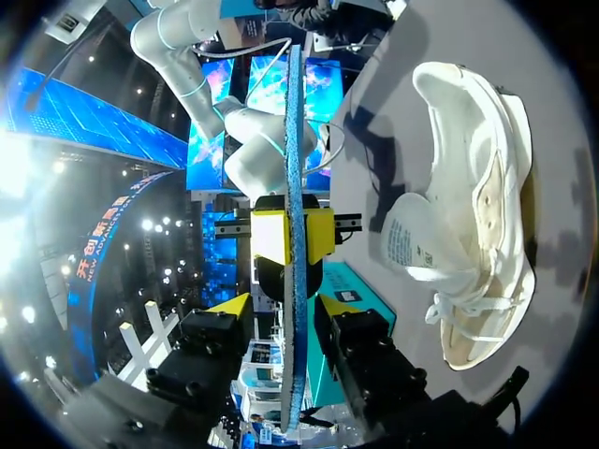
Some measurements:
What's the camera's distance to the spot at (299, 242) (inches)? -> That's 3 inches.
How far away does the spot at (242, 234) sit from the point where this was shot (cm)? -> Its depth is about 17 centimeters.
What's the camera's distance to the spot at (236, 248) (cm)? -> It's 621 centimeters away.
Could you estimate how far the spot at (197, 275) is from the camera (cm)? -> The spot at (197, 275) sits about 626 centimeters away.
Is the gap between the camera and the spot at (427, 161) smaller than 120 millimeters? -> no
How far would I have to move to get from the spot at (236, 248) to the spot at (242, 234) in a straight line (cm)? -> roughly 634 centimeters
